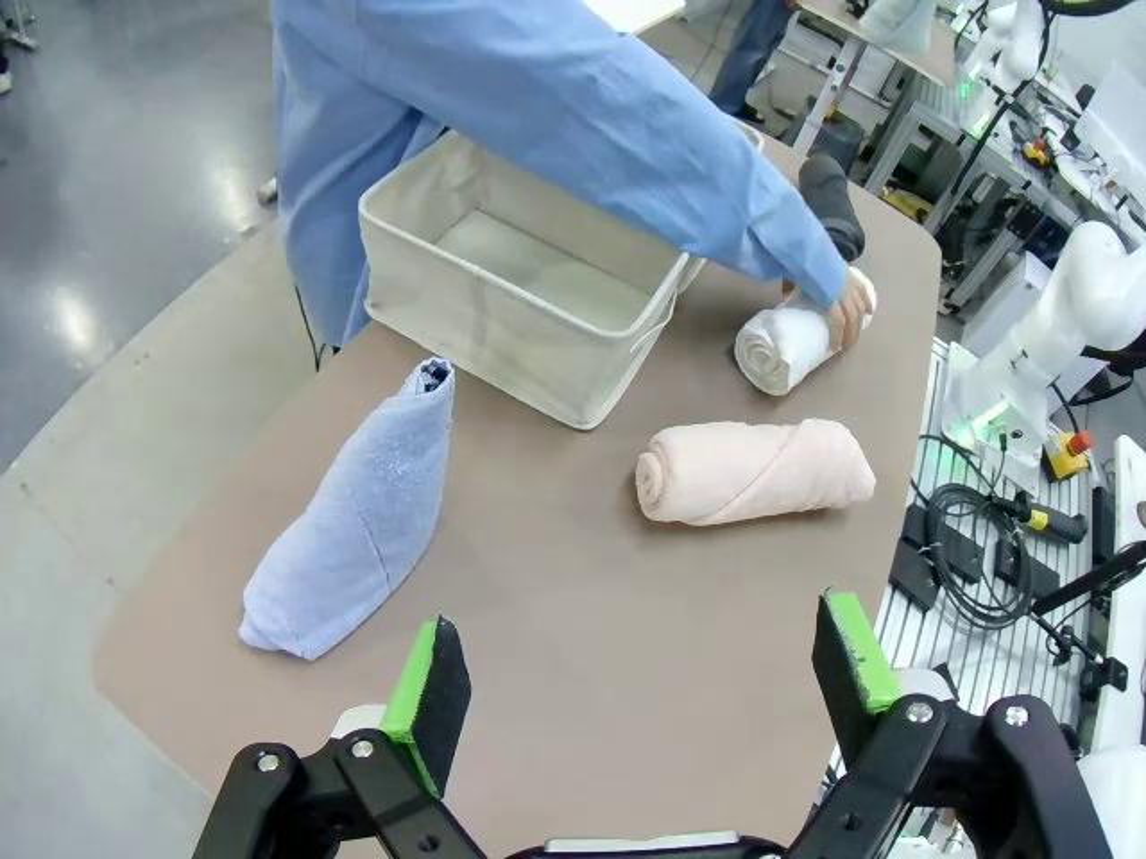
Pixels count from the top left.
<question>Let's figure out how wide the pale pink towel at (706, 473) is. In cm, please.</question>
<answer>approx. 8 centimetres</answer>
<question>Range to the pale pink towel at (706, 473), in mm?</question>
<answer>approx. 541 millimetres</answer>
